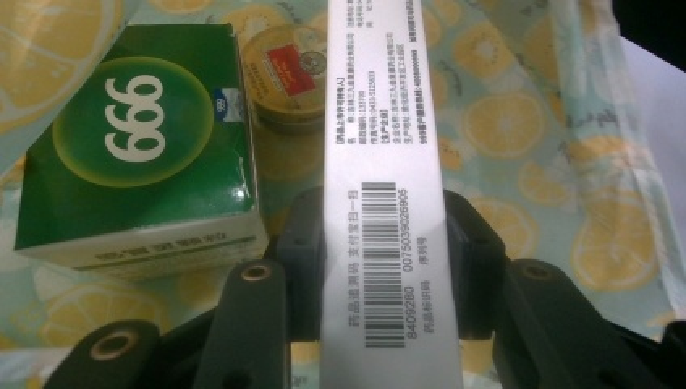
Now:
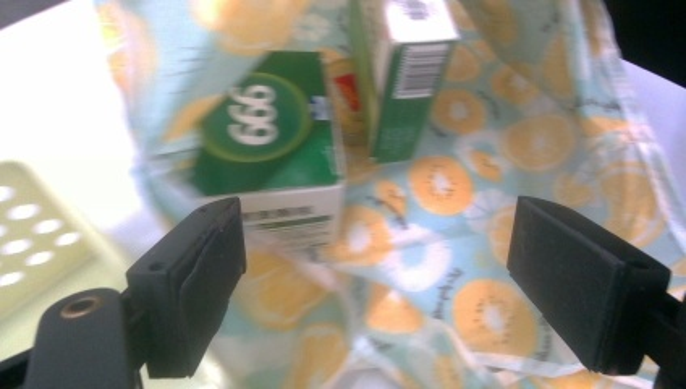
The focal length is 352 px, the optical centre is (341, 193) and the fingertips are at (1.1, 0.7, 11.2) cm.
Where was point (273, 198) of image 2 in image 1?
[165, 232]
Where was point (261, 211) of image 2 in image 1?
[153, 245]
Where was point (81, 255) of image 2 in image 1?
out of view
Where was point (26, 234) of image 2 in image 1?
out of view
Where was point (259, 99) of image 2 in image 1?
[144, 96]
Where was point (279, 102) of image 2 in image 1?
[171, 99]
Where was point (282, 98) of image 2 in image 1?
[175, 92]
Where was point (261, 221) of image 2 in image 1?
[157, 252]
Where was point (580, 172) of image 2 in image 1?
[554, 168]
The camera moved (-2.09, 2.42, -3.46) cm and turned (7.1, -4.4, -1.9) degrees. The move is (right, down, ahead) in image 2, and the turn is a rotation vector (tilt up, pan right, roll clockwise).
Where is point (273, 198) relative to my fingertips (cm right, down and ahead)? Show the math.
Match in image 1: (165, 232)
Lens distortion: small
Without the rotation = (165, 232) rotated by (-7.1, 4.4, 1.9) degrees = (193, 269)
Parallax in x = 193 - 273 = -80 px
Pixels from centre = 193 - 341 = -148 px
Depth = (focal length × move right - pixels from centre × move ahead) / parallax = (352 × (-2.09) - (-148) × (-3.46)) / (-80) = (-735.68 - 512.08) / (-80) = -1247.76 / (-80) = 15.6 cm
Right of the camera = (x - centre x) × depth / focal length = (273 - 341) × 15.6 / 352 = -3.0 cm
Down from the camera = (y - centre y) × depth / focal length = (198 - 193) × 15.6 / 352 = 0.2 cm
From the fingertips = (right, down, depth) - fingertips = (-3.0, 0.2, 15.6) - (1.1, 0.7, 11.2) = (-4.1, -0.5, 4.4) cm
Would closing now pinch that exact spot? no
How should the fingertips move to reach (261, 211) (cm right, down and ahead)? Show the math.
Match in image 1: (153, 245)
Lens distortion: small
Without the rotation = (153, 245) rotated by (-7.1, 4.4, 1.9) degrees = (180, 282)
Parallax in x = 180 - 261 = -81 px
Pixels from centre = 180 - 341 = -161 px
Depth = (focal length × move right - pixels from centre × move ahead) / parallax = (352 × (-2.09) - (-161) × (-3.46)) / (-81) = (-735.68 - 557.06) / (-81) = -1292.74 / (-81) = 16.0 cm
Right of the camera = (x - centre x) × depth / focal length = (261 - 341) × 16.0 / 352 = -3.6 cm
Down from the camera = (y - centre y) × depth / focal length = (211 - 193) × 16.0 / 352 = 0.8 cm
From the fingertips = (right, down, depth) - fingertips = (-3.6, 0.8, 16.0) - (1.1, 0.7, 11.2) = (-4.7, 0.1, 4.8) cm
Would closing now pinch that exact spot? no
